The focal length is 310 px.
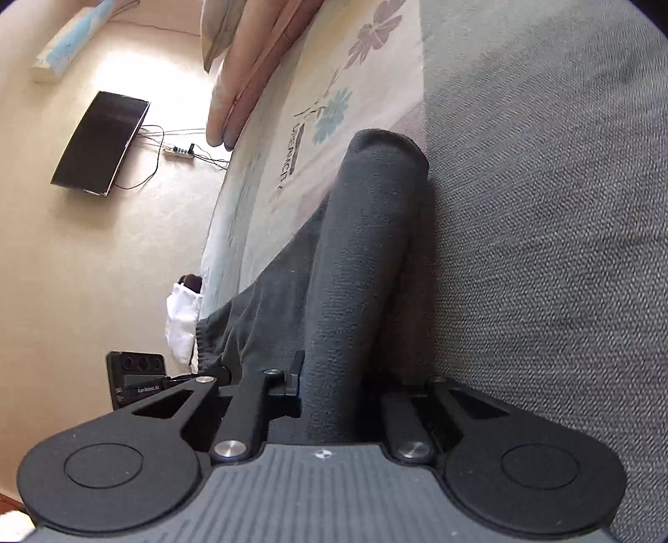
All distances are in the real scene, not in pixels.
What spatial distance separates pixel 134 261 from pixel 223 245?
122.1cm

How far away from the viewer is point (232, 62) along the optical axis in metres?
0.78

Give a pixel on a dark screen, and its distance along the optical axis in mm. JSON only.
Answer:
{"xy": [100, 142], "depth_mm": 1391}

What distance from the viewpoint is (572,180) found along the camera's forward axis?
0.07 m

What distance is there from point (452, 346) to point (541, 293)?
0.119 ft

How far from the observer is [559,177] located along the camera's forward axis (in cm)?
7.2

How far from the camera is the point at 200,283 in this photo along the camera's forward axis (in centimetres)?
101.2

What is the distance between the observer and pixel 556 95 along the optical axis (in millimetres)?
72

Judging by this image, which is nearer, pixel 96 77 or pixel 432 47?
pixel 432 47

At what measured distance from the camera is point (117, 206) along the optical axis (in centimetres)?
153.7

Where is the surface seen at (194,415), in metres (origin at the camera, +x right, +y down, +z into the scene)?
(-0.032, 0.032, 0.067)

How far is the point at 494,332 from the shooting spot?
0.275ft

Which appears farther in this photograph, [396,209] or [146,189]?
[146,189]

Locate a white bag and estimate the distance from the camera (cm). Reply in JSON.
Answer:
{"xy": [182, 321], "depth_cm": 94.0}

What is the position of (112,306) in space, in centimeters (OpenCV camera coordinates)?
(-121.4, 10.8, 149.3)

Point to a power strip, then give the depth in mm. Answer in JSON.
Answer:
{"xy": [180, 151], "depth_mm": 1716}

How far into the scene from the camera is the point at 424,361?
0.11m

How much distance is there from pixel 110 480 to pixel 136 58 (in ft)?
8.98

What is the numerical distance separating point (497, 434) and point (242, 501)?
5.6cm

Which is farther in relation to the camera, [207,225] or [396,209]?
[207,225]
